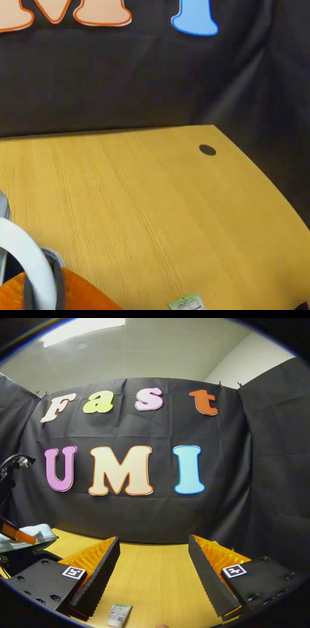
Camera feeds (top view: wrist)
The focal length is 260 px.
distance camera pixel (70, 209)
The depth is 43.7 centimetres.
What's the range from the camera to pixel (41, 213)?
Its depth is about 40.9 centimetres.
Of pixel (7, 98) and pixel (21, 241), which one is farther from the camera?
My answer is pixel (7, 98).
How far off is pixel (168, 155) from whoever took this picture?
Estimated at 66.6 centimetres.
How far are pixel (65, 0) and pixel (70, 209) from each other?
My estimate is 49.0 centimetres.
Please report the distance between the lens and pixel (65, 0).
Pixel (65, 0) sits about 41.8 centimetres away.
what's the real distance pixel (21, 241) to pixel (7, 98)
About 49.8 centimetres, straight-line.
